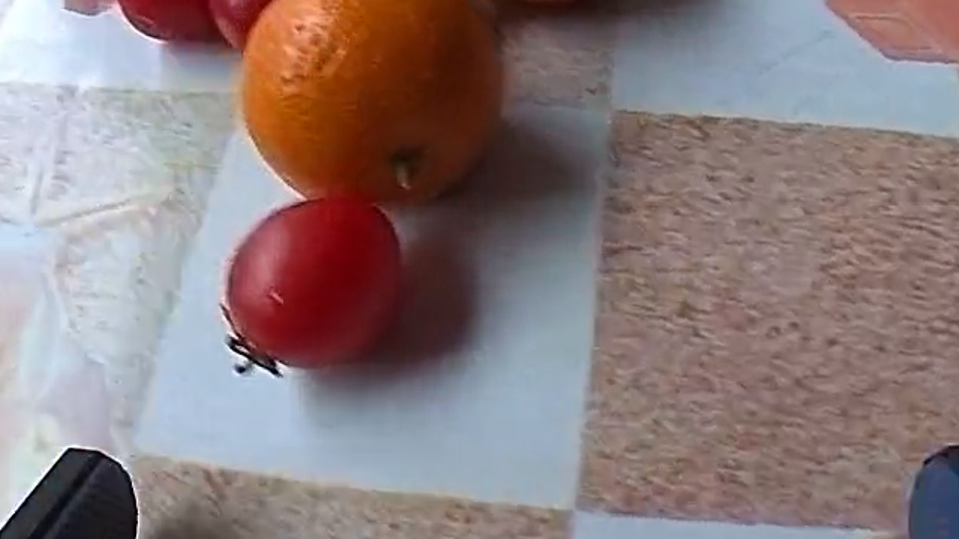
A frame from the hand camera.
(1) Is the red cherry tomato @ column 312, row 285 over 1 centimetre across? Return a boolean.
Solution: true
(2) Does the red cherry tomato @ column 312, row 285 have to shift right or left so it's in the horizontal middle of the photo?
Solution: right
